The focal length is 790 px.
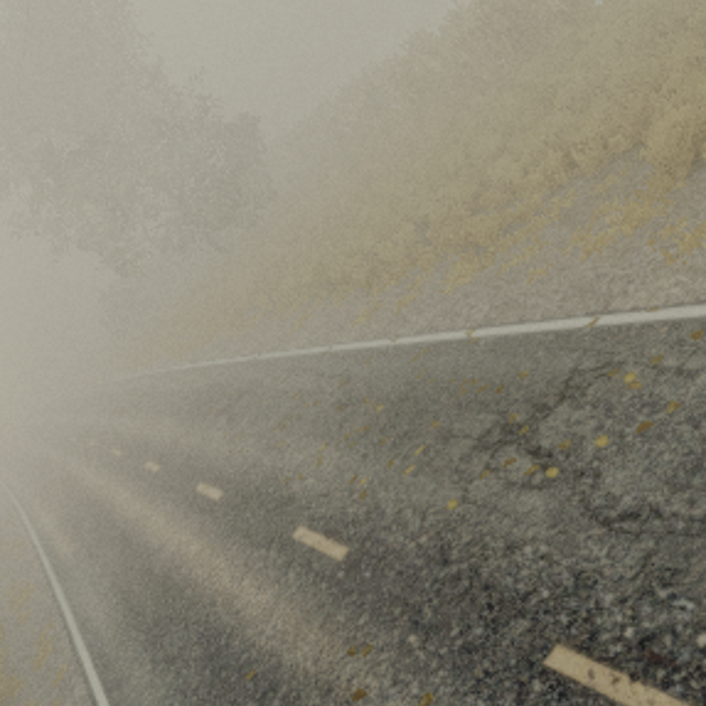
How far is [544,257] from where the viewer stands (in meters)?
11.8

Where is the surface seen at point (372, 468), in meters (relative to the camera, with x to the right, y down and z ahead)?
(0.21, 1.50, 10.12)

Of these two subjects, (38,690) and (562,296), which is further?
(38,690)

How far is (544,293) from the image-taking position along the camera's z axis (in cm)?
1090

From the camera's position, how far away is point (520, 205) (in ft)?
43.2

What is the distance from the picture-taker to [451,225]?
15.9 metres

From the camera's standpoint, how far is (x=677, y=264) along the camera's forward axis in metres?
9.15

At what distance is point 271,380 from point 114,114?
23610 mm

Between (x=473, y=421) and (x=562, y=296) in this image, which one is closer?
(x=473, y=421)

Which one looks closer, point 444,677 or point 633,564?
point 633,564

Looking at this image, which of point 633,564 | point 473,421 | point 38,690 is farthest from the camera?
point 38,690

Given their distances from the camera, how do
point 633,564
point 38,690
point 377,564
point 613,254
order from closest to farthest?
point 633,564 < point 377,564 < point 613,254 < point 38,690

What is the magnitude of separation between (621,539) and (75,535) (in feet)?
54.8

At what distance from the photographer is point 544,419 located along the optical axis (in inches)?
326

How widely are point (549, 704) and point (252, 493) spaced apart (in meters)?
7.57

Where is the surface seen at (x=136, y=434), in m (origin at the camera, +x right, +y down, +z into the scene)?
(-6.51, 2.44, 22.74)

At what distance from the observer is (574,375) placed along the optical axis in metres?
8.55

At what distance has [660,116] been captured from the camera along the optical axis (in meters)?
12.1

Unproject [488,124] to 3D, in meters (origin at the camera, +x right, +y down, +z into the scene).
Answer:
(3.04, -5.30, 19.55)

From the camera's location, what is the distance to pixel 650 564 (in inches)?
232

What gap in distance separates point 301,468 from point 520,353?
12.5ft

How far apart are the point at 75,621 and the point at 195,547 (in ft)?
13.9

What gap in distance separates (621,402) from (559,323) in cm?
221
